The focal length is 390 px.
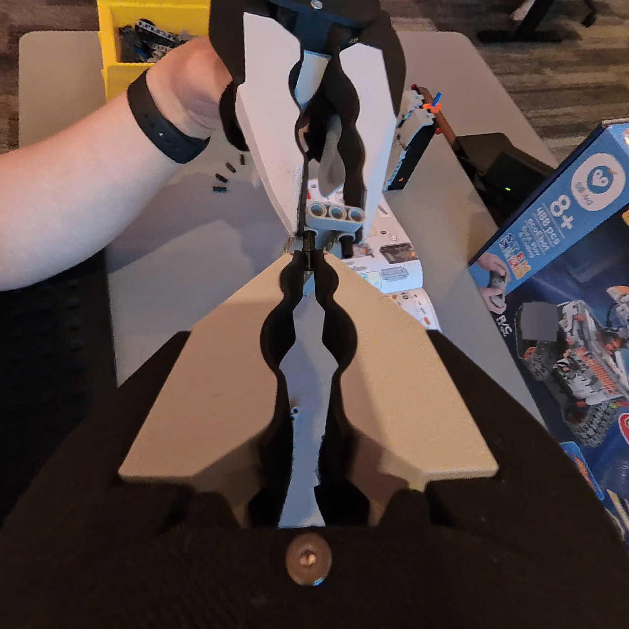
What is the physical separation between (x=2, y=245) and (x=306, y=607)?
379mm

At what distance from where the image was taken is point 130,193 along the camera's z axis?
303 millimetres

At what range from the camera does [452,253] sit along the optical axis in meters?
0.504

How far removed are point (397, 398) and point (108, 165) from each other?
297 mm

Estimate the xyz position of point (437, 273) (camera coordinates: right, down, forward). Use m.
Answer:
(0.154, -0.054, 0.488)

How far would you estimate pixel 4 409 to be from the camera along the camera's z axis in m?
0.327

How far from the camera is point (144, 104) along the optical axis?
0.845 feet

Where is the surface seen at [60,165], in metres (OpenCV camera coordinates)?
(-0.193, -0.114, 0.288)

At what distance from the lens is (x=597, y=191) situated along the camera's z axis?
0.313m

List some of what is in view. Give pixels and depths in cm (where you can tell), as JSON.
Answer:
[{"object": "block", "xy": [336, 218], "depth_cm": 14.4}, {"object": "small black pin", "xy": [309, 253]}]

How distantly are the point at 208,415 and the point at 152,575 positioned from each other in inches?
1.10

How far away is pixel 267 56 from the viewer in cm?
15.6

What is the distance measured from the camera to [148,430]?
0.240 feet

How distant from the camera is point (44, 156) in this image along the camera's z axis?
0.292m

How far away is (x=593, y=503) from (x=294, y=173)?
5.06 inches
